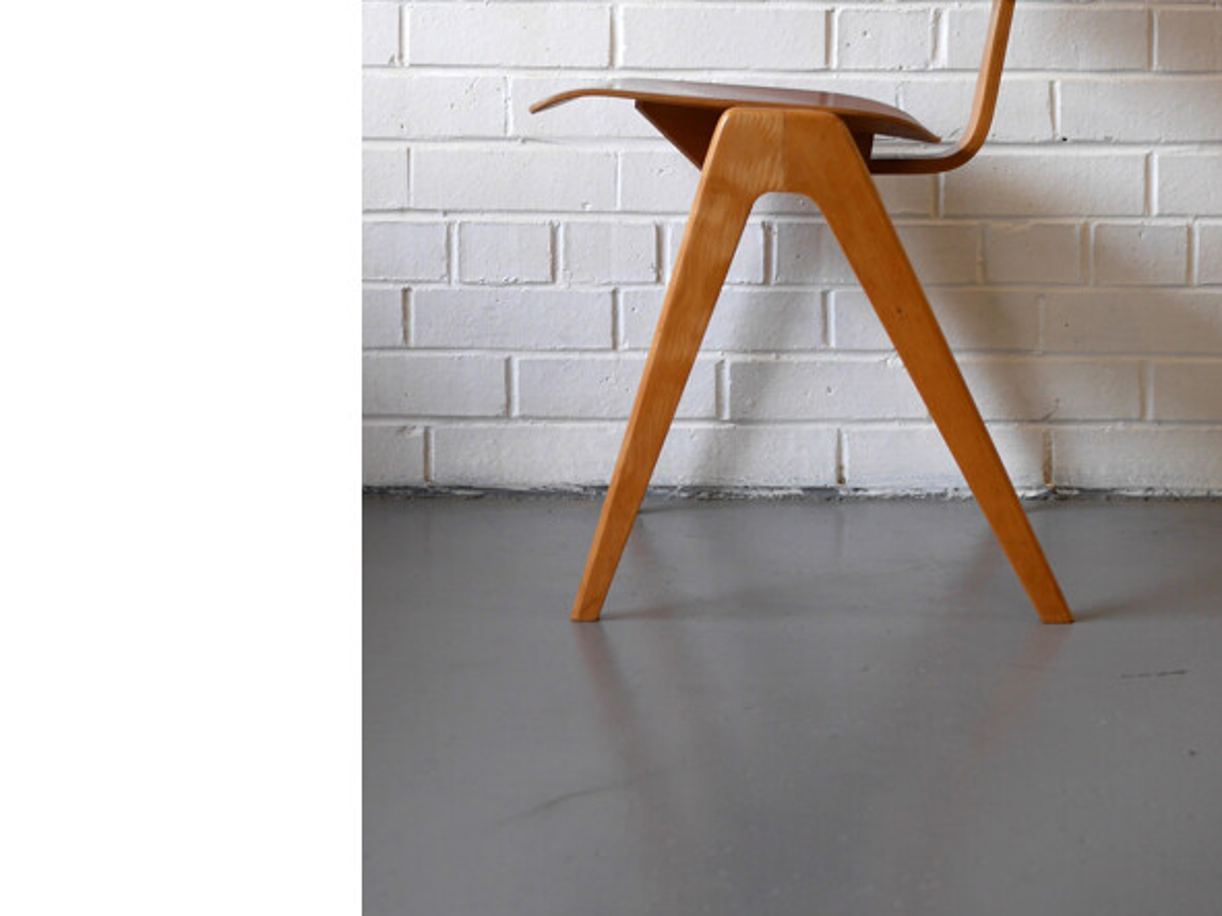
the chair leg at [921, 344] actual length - 48 centimeters
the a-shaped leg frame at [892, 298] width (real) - 37 centimeters
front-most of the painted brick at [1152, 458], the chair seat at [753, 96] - The chair seat
